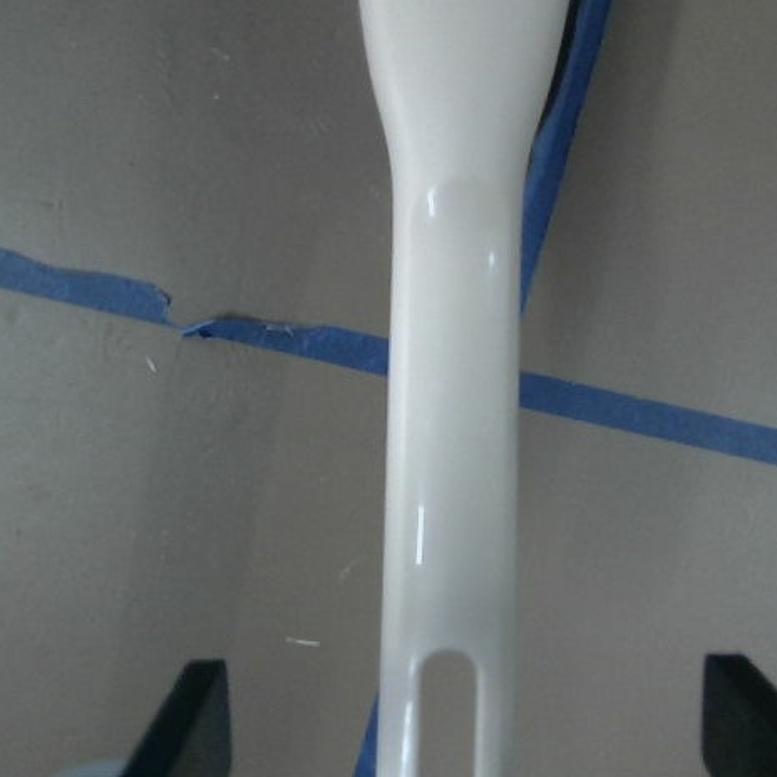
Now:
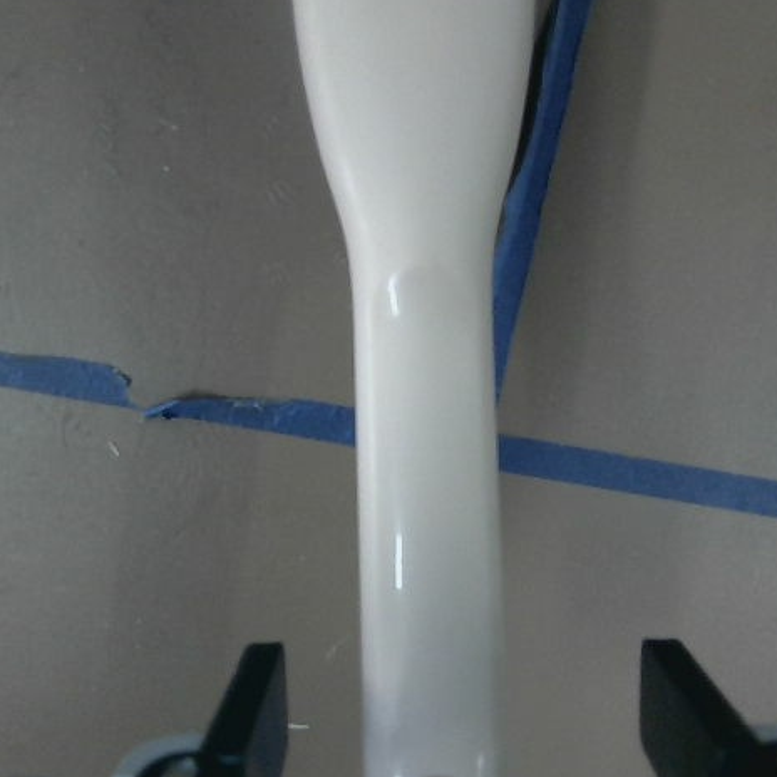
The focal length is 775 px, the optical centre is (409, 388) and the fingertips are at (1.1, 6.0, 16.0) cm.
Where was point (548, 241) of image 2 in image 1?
[572, 185]
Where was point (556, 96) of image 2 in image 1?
[588, 44]
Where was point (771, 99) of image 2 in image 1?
out of view
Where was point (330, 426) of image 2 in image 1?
[356, 353]
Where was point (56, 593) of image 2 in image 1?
[88, 502]
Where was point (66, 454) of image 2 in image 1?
[105, 367]
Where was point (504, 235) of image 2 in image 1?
[532, 175]
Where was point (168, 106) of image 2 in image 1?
[222, 36]
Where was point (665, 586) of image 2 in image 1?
[665, 525]
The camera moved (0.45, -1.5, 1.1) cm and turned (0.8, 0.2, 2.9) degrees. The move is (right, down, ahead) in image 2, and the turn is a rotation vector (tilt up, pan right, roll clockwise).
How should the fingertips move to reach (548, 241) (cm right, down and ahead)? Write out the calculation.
Match in image 1: (572, 185)
Lens distortion: small
With the camera's turn undone = (572, 185) rotated by (-0.8, -0.2, -2.9) degrees = (558, 189)
Shift in y = 189 - 241 = -52 px
Pixels from centre = 189 - 388 = -199 px
Depth = (focal length * move down - pixels from centre * move ahead) / shift = (775 * (-1.5) - (-199) * 1.1) / (-52) = (-1162.5 - (-218.9)) / (-52) = -943.6 / (-52) = 18.1 cm
Right of the camera = (x - centre x) * depth / focal length = (548 - 409) * 18.1 / 775 = 3.2 cm
Down from the camera = (y - centre y) * depth / focal length = (241 - 388) * 18.1 / 775 = -3.4 cm
From the fingertips = (right, down, depth) - fingertips = (3.2, -3.4, 18.1) - (1.1, 6.0, 16.0) = (2.1, -9.4, 2.1) cm
Between the fingers? no
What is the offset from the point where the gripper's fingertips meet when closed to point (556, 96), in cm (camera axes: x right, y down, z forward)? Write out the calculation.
Match in image 1: (588, 44)
Lens distortion: small
With the camera's turn undone = (588, 44) rotated by (-0.8, -0.2, -2.9) degrees = (567, 49)
Shift in y = 49 - 96 = -47 px
Pixels from centre = 49 - 388 = -339 px
Depth = (focal length * move down - pixels from centre * move ahead) / shift = (775 * (-1.5) - (-339) * 1.1) / (-47) = (-1162.5 - (-372.9)) / (-47) = -789.6 / (-47) = 16.8 cm
Right of the camera = (x - centre x) * depth / focal length = (556 - 409) * 16.8 / 775 = 3.2 cm
Down from the camera = (y - centre y) * depth / focal length = (96 - 388) * 16.8 / 775 = -6.3 cm
From the fingertips = (right, down, depth) - fingertips = (3.2, -6.3, 16.8) - (1.1, 6.0, 16.0) = (2.1, -12.3, 0.8) cm
Between the fingers? no
